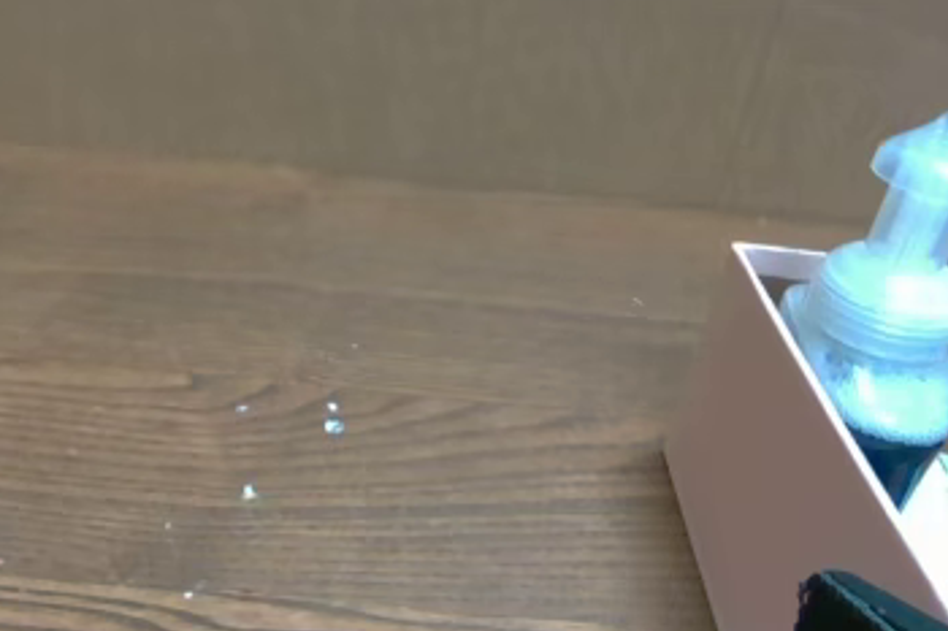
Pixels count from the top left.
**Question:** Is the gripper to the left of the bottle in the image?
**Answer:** yep

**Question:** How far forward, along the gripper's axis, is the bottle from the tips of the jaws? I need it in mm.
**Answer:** Along where the gripper points, the separation between its tips and the bottle is 157 millimeters.

